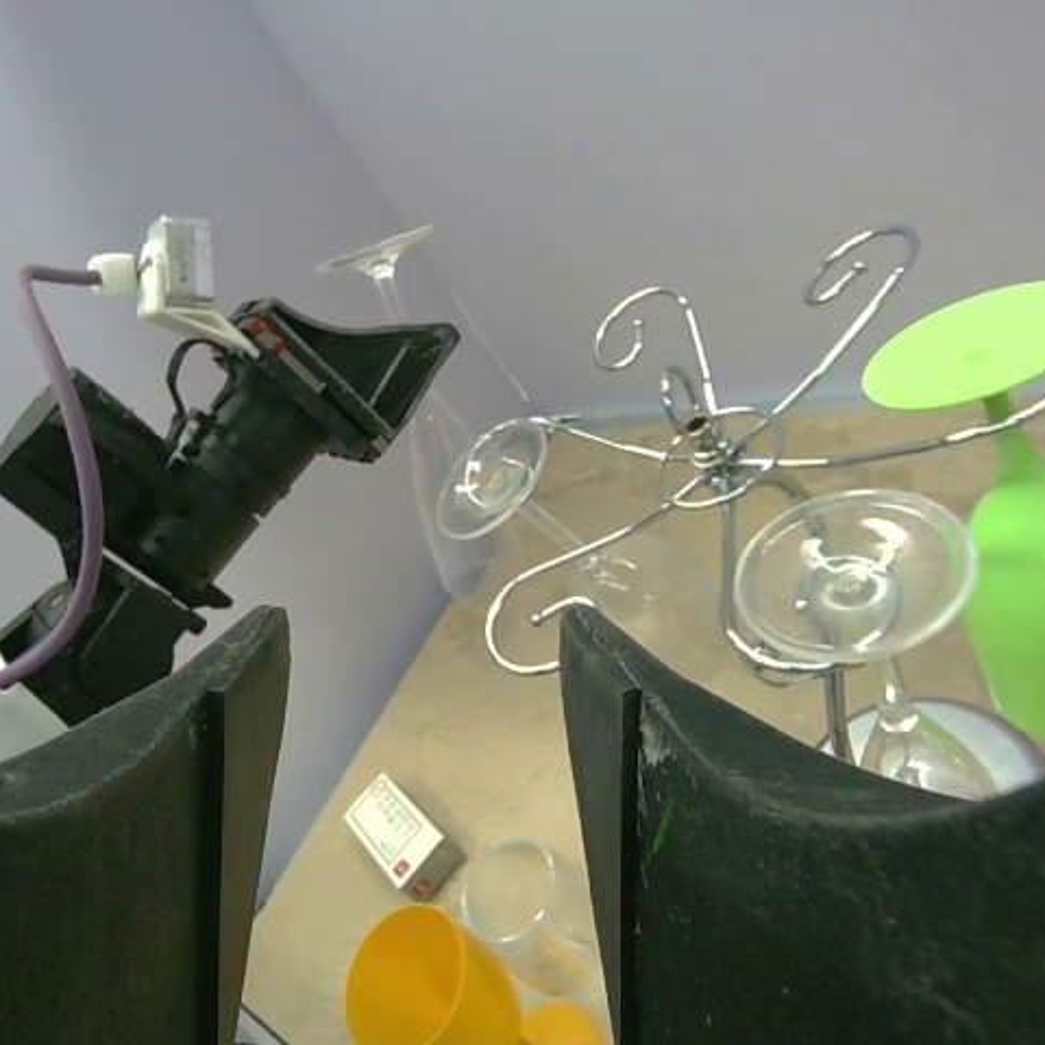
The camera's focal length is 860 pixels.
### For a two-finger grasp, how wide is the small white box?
The estimated width of the small white box is 55 millimetres.

